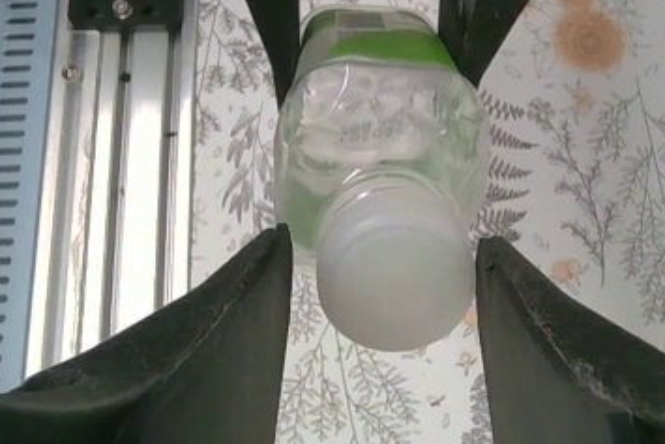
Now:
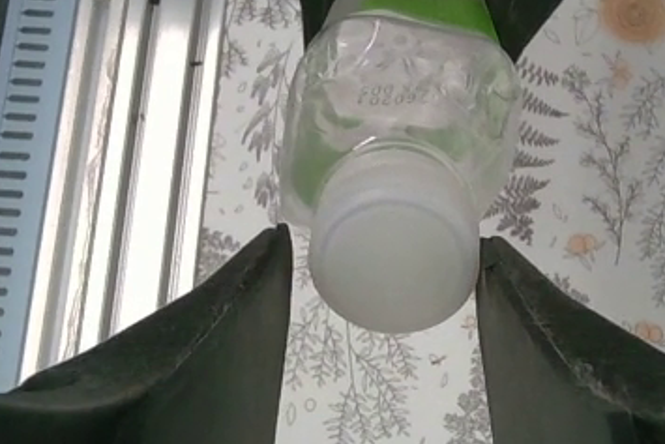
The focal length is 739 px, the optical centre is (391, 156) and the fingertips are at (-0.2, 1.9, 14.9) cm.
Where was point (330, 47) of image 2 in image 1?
[305, 96]
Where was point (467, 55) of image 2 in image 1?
[432, 86]
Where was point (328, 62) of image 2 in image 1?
[304, 111]
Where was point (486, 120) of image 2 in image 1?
[457, 142]
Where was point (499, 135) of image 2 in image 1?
[472, 154]
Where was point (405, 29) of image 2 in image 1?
[369, 70]
